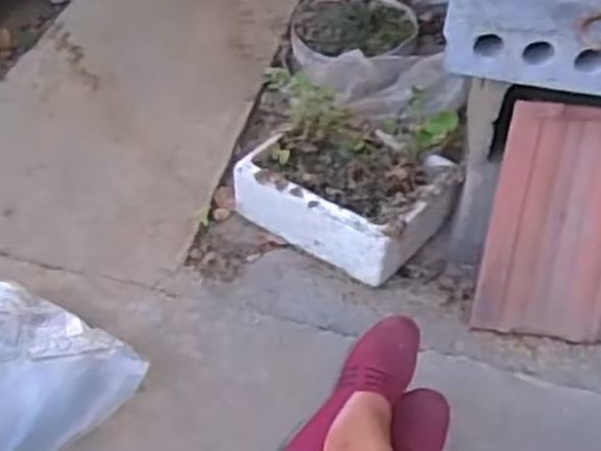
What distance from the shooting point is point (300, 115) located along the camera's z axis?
1.344 metres

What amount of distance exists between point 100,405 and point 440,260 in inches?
25.50

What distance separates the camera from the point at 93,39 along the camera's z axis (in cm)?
171.7

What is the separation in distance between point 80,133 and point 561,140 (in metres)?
0.853

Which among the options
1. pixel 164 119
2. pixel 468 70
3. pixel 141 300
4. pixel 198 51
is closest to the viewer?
pixel 468 70

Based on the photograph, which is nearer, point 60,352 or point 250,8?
point 60,352

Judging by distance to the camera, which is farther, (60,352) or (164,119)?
(164,119)

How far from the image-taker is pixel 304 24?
176.5 cm

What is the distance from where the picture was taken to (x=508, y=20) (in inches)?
40.80

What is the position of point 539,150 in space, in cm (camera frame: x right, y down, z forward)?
(33.4, -10.6, 114.7)

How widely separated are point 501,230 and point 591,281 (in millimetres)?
150

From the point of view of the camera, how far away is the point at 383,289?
1265 millimetres

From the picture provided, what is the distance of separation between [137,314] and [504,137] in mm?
599

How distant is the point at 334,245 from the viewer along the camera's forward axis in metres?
1.262

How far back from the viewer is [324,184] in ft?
4.272

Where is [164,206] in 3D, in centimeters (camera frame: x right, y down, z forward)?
(-23.9, -3.4, 134.8)

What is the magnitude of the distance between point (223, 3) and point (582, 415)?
1216mm

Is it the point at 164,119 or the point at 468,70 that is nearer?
the point at 468,70

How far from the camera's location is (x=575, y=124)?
3.720 feet

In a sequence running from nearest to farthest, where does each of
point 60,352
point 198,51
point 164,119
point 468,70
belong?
point 60,352, point 468,70, point 164,119, point 198,51

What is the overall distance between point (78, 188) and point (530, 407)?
809mm

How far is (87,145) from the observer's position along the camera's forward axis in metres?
1.430

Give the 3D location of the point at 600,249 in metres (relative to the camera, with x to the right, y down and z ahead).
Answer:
(0.429, 0.035, 1.182)
